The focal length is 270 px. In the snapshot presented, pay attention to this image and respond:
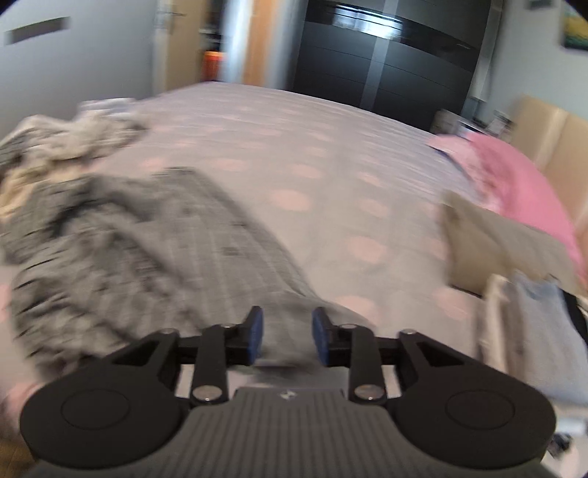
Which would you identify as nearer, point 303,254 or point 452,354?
point 452,354

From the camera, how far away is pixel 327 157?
2.277 ft

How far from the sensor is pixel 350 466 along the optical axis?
0.123 ft

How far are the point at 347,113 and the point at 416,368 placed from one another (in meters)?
1.271

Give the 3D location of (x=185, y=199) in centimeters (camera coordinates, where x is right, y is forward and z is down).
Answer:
(-16.4, 41.2, -7.0)

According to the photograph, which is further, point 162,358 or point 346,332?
point 346,332

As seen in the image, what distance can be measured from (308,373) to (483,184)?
83.0 centimetres

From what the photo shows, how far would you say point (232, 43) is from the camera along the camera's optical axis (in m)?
2.577

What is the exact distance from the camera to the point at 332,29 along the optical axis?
1805mm

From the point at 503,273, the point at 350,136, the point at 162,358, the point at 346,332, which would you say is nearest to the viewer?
the point at 162,358

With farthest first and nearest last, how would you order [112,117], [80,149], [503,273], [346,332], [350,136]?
[350,136]
[112,117]
[80,149]
[503,273]
[346,332]

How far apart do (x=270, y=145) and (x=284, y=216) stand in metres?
0.313

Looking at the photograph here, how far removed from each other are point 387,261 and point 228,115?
30.00 inches

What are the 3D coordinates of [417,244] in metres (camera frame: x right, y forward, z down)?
(0.250, 0.482, 0.002)

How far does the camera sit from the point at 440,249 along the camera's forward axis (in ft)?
1.581

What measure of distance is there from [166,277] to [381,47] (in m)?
2.444

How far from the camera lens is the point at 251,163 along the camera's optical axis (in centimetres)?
60.5

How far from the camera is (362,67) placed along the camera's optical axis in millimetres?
1928

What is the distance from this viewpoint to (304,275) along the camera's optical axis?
38.5cm

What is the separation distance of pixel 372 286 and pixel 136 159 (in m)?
0.586

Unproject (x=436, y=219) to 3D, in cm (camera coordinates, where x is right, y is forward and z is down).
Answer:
(34.1, 55.8, -5.6)

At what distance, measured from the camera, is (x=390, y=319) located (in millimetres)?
346
